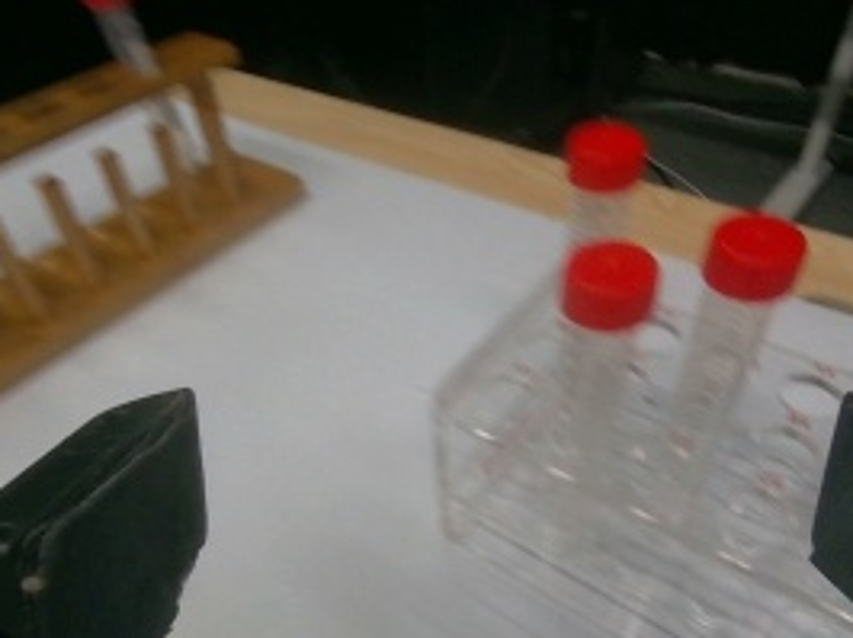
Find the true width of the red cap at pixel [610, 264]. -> ~18 mm
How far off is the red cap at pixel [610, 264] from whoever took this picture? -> ~148 mm
